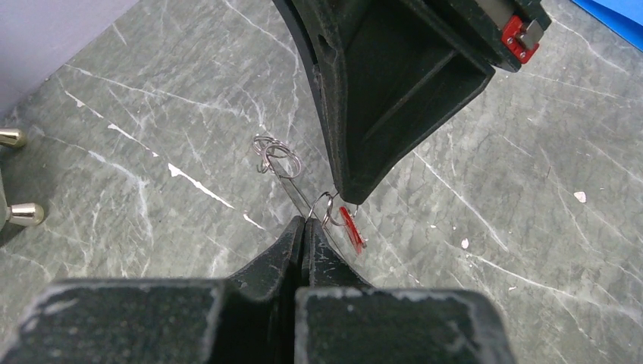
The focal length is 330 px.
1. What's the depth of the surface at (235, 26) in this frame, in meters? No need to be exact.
0.44 m
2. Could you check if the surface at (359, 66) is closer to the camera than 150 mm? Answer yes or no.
yes
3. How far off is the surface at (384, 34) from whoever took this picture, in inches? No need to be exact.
4 in
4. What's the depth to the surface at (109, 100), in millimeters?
418 mm
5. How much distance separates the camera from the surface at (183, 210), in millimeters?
330 mm
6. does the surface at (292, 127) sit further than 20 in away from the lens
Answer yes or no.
no
